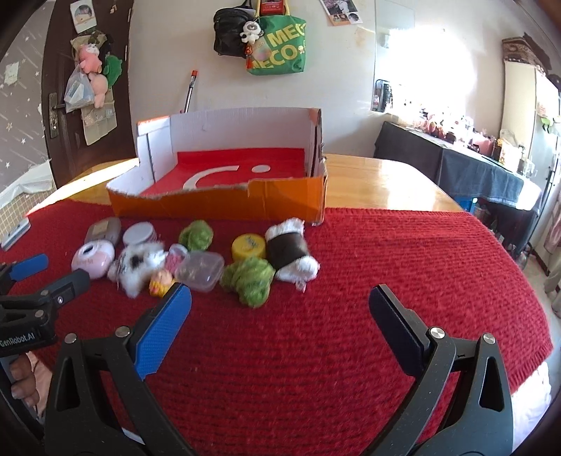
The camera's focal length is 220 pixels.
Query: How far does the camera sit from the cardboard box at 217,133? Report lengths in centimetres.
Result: 39.7 centimetres from the camera.
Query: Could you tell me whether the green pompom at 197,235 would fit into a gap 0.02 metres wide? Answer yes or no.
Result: no
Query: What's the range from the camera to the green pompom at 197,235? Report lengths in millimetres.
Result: Its depth is about 193 millimetres.
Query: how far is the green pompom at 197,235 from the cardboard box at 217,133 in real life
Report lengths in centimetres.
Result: They're about 28.9 centimetres apart.
